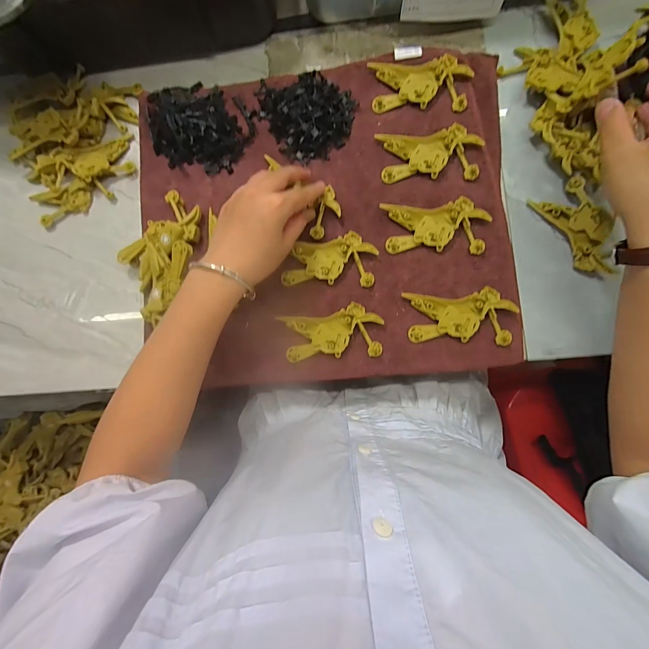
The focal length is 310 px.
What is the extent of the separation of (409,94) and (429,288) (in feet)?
0.676

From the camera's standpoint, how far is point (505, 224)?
32.3cm

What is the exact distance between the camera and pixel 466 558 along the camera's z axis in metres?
0.170

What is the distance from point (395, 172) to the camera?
1.081 ft

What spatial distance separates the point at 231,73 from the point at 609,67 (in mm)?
373

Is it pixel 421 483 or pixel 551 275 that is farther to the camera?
pixel 551 275

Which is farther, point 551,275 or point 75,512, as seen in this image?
point 551,275

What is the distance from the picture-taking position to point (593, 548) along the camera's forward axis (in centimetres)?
18.0

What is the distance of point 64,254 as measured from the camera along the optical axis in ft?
1.199

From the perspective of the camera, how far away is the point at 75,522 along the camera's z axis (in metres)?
0.202

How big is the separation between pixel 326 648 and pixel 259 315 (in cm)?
26.0

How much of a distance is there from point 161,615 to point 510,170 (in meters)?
0.453

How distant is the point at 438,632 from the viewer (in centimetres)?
14.5

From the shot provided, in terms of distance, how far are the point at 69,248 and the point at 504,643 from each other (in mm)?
498

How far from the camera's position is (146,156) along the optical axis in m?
0.357

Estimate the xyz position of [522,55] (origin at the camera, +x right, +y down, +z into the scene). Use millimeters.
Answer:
(208, -283, 328)

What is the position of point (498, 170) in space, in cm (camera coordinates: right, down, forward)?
(18.3, -16.2, 32.8)

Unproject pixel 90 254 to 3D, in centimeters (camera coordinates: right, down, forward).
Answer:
(-27.2, -8.1, 36.2)

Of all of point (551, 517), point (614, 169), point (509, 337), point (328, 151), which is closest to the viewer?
point (551, 517)

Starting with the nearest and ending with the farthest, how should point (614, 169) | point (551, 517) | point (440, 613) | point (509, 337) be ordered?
point (440, 613) → point (551, 517) → point (614, 169) → point (509, 337)

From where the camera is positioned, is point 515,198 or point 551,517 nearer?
point 551,517

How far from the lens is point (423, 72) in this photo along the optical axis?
0.328 m

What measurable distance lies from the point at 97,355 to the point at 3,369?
11.2 cm
